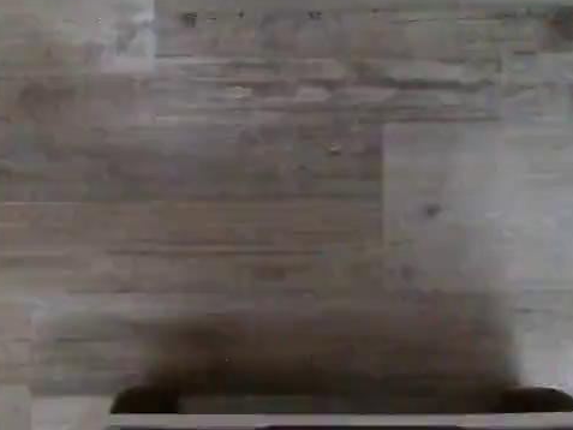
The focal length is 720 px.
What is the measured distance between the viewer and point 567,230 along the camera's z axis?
79.3cm

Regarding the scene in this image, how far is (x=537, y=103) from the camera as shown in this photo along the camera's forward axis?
79.2cm

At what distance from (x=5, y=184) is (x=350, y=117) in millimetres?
384

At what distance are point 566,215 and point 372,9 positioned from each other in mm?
305

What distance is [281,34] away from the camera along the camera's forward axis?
0.790 m

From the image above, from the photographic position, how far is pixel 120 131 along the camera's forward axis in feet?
2.587

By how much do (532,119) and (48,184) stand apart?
0.530 meters

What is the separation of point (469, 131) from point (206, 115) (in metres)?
0.286

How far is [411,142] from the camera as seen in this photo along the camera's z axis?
2.596ft

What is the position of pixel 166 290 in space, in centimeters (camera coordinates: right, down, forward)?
(-13.2, 8.2, 79.0)

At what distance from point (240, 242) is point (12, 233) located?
250 mm

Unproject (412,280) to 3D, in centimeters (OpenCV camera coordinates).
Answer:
(13.7, 7.1, 79.2)

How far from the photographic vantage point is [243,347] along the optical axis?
79.1cm

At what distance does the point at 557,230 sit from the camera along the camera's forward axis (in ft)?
2.603

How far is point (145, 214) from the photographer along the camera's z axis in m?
0.790

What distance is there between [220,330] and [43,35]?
0.376 meters

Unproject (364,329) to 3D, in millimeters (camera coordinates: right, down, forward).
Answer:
(85, 125, 792)

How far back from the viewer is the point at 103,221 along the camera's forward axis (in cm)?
78.9
